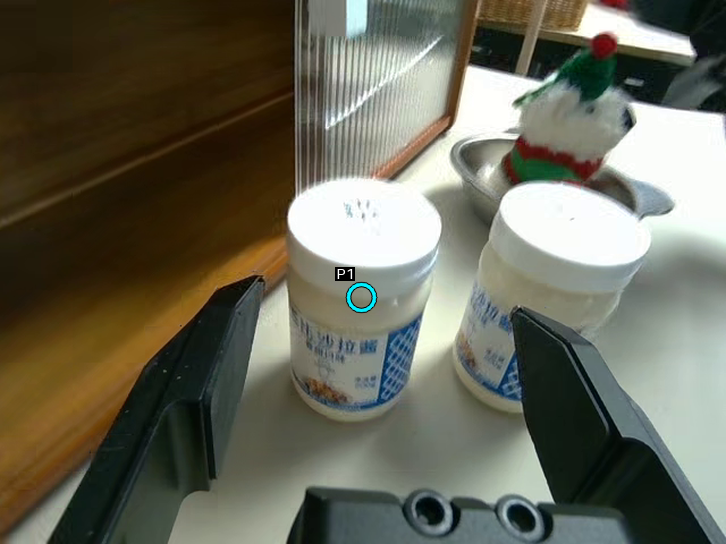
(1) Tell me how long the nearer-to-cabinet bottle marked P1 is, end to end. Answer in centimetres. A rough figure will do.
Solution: 10
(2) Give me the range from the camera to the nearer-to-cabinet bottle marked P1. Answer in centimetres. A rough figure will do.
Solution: 15
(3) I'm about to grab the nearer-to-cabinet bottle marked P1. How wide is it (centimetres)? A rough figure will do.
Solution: 5
